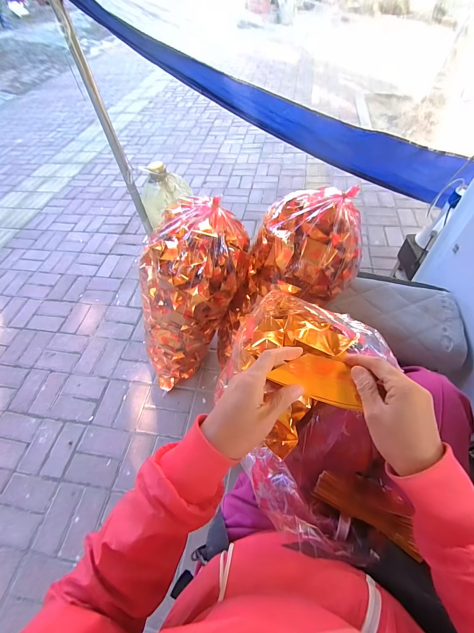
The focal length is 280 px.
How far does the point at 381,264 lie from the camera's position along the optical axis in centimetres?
143.8

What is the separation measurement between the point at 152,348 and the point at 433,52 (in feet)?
8.72

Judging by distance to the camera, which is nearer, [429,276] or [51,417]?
[429,276]

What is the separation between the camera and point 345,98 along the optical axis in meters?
2.25

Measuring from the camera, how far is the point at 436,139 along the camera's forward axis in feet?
5.89

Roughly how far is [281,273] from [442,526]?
1.743 ft

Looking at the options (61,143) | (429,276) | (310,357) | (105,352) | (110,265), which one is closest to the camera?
(310,357)

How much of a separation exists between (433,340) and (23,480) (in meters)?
1.51

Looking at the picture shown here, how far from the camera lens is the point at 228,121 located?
7.097 ft

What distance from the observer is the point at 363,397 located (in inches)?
11.74

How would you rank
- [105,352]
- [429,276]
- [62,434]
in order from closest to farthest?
[429,276], [62,434], [105,352]

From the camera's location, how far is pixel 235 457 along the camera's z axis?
0.28 m

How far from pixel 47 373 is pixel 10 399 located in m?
0.19

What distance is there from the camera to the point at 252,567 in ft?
1.03

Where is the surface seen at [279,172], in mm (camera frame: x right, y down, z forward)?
(294, -981, 1882)

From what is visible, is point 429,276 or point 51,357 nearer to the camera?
point 429,276

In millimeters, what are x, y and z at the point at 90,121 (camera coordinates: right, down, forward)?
(-1126, -1493, 2124)

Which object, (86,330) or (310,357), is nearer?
(310,357)

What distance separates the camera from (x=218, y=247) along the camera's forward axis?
66.6 cm

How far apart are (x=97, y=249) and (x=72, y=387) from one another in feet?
2.69

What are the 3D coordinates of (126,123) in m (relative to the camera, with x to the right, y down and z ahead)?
(-0.872, -1.520, 2.183)

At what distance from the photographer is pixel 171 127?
2160mm

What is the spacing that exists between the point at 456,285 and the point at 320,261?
1.500 feet
